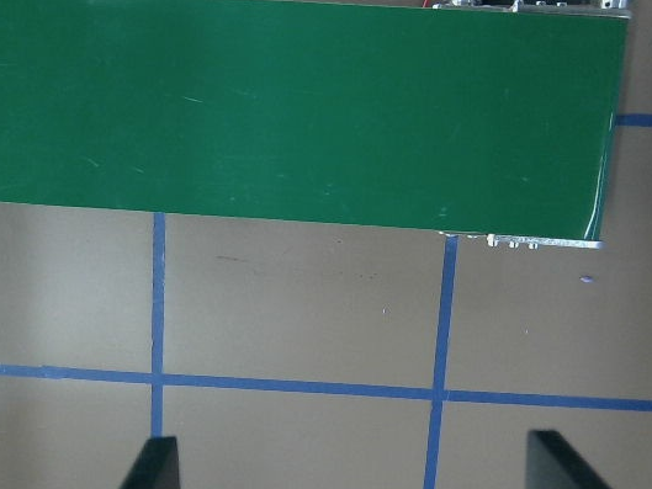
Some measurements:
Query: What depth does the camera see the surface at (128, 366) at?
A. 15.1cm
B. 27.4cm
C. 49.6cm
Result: C
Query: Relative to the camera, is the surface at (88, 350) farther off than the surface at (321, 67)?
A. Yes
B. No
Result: A
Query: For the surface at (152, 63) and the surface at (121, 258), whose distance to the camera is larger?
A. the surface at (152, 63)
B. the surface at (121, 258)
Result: B
